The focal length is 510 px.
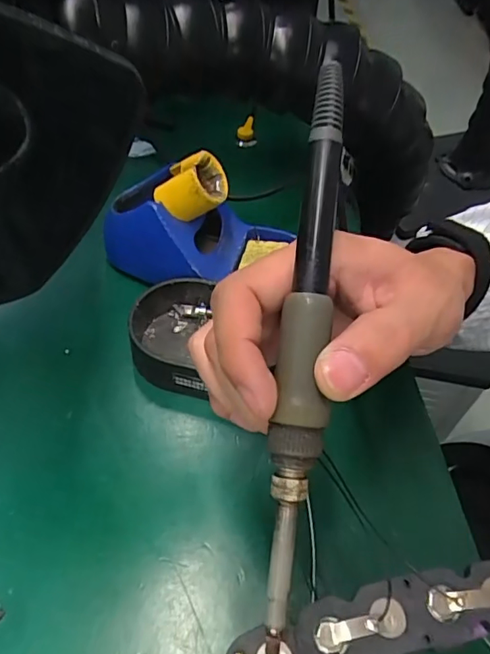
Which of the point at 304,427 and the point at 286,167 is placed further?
the point at 286,167

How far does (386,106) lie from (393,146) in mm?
39

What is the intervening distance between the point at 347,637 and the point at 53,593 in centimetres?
15.2

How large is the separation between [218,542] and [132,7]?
33.8 centimetres

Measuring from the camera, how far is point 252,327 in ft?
0.571

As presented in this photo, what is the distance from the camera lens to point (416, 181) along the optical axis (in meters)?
0.526

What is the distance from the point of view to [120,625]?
0.243 m

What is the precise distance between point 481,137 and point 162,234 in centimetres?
79.7

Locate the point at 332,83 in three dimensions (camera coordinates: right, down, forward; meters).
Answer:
(0.033, -0.091, 0.190)

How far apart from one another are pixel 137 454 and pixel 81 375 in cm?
7.2

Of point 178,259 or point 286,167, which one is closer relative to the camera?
point 178,259

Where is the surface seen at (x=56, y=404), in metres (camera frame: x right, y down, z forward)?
(-0.119, 0.049, 0.318)

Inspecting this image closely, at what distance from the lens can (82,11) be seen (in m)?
0.318

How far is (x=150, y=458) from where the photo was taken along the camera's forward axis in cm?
29.8

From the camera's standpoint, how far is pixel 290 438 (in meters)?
0.169

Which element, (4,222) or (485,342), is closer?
(4,222)

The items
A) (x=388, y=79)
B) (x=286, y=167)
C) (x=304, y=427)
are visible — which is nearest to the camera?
(x=304, y=427)

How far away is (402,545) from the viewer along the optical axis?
0.274 metres

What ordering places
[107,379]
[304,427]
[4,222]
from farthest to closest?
[107,379]
[4,222]
[304,427]

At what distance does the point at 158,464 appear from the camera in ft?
0.971

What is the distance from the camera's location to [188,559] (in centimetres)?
26.3

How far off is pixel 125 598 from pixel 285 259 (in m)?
0.187

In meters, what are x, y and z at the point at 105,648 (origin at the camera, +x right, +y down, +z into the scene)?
(-0.066, 0.152, 0.237)
